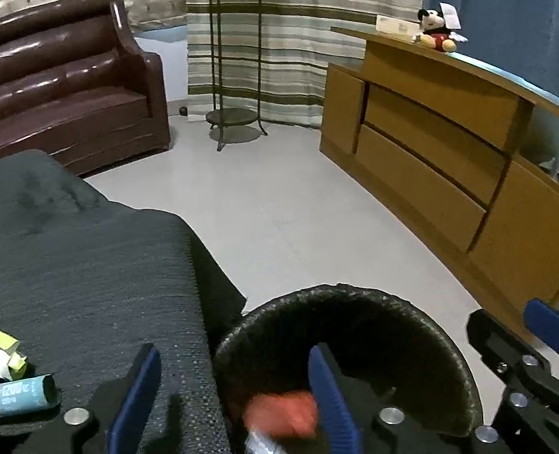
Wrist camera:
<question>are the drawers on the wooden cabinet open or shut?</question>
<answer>The drawers are shut.</answer>
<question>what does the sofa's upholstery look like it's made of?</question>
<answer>brown leather or faux leather</answer>
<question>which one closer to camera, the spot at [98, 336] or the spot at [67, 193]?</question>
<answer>The spot at [98, 336].</answer>
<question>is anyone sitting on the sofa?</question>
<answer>No, nobody is on the visible part of the sofa.</answer>
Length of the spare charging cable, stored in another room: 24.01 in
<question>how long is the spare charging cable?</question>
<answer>The spare charging cable is 24.01 in long.</answer>
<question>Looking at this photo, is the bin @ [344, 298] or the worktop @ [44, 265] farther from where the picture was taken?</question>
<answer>The bin.</answer>
